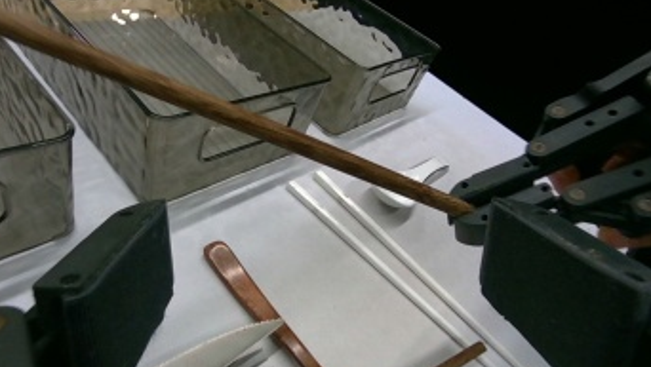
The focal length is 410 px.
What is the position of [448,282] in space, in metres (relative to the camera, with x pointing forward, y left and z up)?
(0.319, -0.092, -0.075)

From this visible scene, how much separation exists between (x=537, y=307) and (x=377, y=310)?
20.4 centimetres

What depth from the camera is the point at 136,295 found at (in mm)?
76

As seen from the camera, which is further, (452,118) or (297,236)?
(452,118)

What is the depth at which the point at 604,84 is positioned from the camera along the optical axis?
0.639 ft

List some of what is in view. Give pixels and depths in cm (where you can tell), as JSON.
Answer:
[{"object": "brown wooden chopstick", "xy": [179, 92]}, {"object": "white spoon", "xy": [427, 173]}, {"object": "brown wooden spoon", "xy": [269, 312], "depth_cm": 23.8}]

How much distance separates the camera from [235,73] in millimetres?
394

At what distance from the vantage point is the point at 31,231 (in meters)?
0.206

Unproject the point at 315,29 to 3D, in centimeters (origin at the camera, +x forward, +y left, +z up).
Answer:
(54.5, 1.5, 20.2)

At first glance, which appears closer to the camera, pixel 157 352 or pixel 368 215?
pixel 157 352

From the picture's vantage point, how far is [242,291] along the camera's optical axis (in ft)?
0.793

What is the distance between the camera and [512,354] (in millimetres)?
292

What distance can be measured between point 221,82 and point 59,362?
36.6 cm

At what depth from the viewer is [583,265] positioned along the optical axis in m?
0.072

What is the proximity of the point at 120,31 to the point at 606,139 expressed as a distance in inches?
16.16

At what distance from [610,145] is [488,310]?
165mm

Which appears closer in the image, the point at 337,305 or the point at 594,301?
the point at 594,301

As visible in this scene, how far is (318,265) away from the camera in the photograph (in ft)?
0.936
